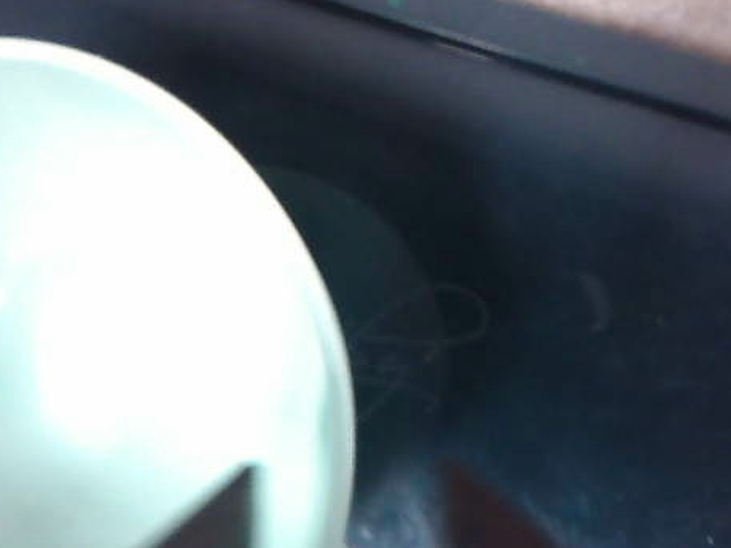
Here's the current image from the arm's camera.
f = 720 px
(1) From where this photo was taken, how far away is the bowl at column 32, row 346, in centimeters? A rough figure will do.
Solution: Somewhere near 16 cm.
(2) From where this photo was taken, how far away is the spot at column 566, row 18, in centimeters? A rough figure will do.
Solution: Somewhere near 15 cm.
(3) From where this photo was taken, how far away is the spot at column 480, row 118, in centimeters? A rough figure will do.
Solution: Somewhere near 15 cm.
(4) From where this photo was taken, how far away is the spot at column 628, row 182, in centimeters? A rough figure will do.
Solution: Somewhere near 15 cm.
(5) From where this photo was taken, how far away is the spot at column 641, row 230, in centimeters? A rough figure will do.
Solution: Somewhere near 14 cm.
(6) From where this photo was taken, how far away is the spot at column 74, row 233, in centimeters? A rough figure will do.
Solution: Somewhere near 15 cm.
